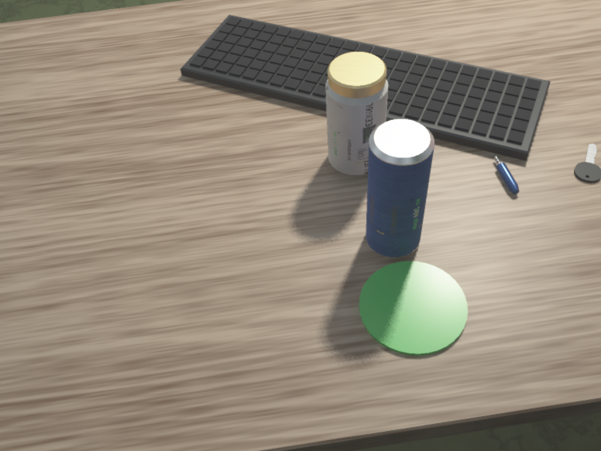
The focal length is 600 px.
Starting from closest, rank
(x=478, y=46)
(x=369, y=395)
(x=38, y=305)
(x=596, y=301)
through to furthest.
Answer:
(x=369, y=395)
(x=596, y=301)
(x=38, y=305)
(x=478, y=46)

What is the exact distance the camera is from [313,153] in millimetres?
674

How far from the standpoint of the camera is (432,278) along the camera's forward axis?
21.88 inches

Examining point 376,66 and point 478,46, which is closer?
point 376,66

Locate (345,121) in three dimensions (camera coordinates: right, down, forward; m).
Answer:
(0.043, -0.101, 0.586)

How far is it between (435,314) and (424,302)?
1.5 centimetres

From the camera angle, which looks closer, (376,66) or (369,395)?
(369,395)

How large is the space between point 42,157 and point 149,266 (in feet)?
0.719

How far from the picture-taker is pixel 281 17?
849 millimetres

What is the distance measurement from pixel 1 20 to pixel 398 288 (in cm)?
220.7

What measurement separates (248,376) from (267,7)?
0.568 m

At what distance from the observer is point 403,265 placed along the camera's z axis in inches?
22.32

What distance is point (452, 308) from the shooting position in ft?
1.755

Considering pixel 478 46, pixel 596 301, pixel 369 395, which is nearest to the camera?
pixel 369 395

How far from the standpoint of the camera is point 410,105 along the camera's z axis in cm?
69.1

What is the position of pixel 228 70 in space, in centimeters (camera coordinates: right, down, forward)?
(-9.0, -19.4, 75.4)

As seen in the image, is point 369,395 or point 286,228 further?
point 286,228

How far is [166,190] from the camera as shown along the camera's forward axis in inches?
25.69

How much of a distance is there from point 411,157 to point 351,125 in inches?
5.00

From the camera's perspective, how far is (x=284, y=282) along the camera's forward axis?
0.568 meters

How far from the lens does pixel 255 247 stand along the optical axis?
59.6cm

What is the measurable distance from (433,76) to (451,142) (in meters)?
0.101

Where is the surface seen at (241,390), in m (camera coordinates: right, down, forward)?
(-0.049, 0.138, 0.503)
